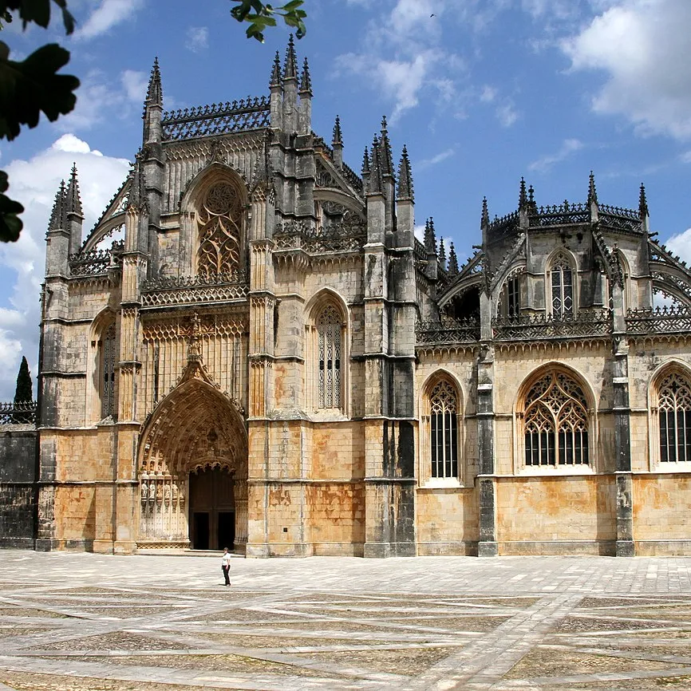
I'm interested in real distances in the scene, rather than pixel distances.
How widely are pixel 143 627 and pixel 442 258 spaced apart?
3688 cm

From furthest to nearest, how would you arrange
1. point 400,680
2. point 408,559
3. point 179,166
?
point 179,166
point 408,559
point 400,680

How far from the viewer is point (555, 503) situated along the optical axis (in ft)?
109

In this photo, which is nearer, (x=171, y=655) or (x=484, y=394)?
(x=171, y=655)

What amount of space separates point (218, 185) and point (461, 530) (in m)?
17.2

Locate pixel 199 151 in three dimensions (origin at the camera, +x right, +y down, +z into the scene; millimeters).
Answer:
(-6127, -8131, 39156)

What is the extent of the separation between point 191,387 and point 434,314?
37.8 feet

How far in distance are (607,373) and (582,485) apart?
411cm

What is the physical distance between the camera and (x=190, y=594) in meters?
21.3

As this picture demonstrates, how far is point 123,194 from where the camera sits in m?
41.0

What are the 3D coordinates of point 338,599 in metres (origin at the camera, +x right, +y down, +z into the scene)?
(-0.14, 5.42, 19.94)

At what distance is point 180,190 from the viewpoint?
1543 inches

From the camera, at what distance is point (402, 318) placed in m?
34.9

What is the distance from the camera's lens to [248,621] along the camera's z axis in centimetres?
1664

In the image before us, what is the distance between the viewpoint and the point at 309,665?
12.2 meters

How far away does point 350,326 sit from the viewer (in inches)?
1378

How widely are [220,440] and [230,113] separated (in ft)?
44.6

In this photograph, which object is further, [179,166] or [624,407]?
[179,166]

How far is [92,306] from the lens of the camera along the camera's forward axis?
127 ft

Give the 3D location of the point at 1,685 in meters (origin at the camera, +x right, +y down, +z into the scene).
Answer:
(-4.04, 3.98, 10.98)

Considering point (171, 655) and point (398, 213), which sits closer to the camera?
point (171, 655)

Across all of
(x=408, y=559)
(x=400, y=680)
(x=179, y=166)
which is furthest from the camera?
(x=179, y=166)

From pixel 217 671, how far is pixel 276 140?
2812cm
